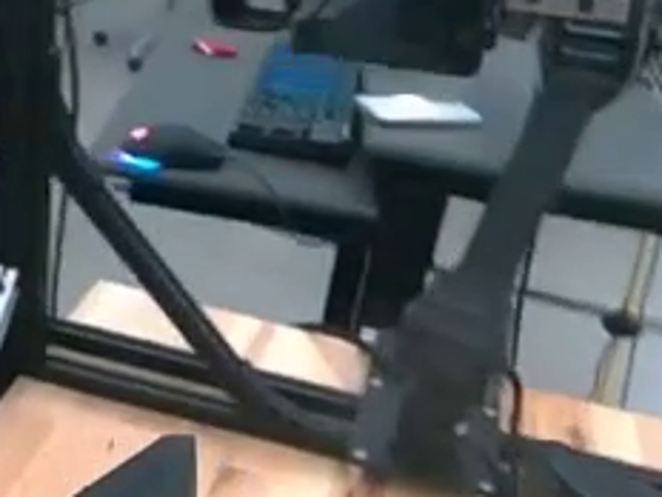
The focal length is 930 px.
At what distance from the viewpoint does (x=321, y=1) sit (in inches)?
12.77

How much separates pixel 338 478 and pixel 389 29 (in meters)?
0.501

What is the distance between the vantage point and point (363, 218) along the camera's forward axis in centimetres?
107.4

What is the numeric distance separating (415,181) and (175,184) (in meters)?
0.273

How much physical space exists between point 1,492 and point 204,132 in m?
0.573

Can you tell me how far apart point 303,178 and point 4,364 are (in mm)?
455

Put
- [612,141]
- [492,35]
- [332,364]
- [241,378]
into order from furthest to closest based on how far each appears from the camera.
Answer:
[612,141]
[332,364]
[241,378]
[492,35]

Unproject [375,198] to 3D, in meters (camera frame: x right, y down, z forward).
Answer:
(0.050, -0.057, 1.091)

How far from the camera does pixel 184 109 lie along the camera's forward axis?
3.952 feet

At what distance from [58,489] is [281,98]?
69.9 centimetres

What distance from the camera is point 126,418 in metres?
0.777

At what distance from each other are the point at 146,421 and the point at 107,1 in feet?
13.980

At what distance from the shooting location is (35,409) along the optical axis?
76.2cm

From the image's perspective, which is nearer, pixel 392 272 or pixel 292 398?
pixel 292 398

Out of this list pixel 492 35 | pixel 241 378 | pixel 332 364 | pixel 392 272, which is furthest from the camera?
pixel 392 272

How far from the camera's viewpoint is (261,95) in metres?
1.255

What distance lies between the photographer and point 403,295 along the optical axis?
1.107m

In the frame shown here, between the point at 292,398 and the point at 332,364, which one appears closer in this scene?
the point at 292,398

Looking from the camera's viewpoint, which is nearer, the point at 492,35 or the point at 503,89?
the point at 492,35

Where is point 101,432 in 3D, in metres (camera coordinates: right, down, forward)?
(-0.192, 0.153, 0.752)

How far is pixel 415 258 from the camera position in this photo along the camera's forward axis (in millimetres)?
1088

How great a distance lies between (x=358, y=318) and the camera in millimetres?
1101

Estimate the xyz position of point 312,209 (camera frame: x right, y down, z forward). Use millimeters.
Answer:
(-23, -43, 1071)
